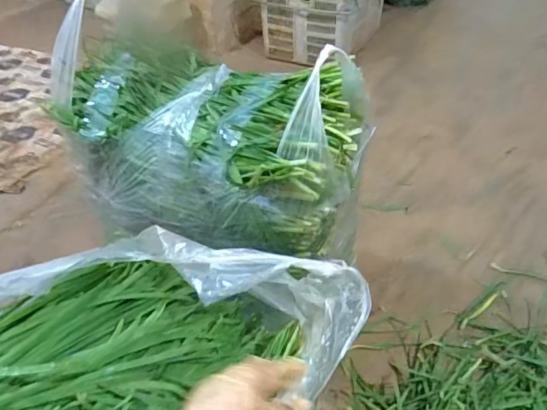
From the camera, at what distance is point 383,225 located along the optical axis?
149.5cm

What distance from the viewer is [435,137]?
1871 millimetres

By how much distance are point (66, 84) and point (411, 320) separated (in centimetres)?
92.0

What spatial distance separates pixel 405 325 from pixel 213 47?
6.301 feet

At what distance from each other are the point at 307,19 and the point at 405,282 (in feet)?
5.338

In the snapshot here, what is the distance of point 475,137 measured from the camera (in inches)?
81.80

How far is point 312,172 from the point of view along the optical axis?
0.679 meters

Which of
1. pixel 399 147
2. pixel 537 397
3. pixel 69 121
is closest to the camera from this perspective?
pixel 69 121

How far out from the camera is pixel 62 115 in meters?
0.835

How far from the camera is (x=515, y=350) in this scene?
1111 mm

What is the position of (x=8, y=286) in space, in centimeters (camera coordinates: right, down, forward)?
(-31.7, 9.8, 58.3)

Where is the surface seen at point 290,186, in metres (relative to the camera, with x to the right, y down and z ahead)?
(0.025, -0.027, 0.711)

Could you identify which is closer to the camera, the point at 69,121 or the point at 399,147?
the point at 69,121

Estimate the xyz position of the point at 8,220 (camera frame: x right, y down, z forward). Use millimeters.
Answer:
(-830, 49, 1529)

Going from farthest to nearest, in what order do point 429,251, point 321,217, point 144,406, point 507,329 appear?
1. point 429,251
2. point 507,329
3. point 321,217
4. point 144,406

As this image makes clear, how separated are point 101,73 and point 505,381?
1.014 metres

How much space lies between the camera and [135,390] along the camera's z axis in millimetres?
558

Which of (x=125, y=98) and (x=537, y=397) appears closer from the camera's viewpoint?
(x=125, y=98)

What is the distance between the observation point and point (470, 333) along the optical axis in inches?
45.57

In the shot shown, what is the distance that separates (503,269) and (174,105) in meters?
1.041

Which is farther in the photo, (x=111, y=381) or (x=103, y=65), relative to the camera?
(x=103, y=65)

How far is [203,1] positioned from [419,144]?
133.2 cm

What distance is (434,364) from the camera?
1.079 m
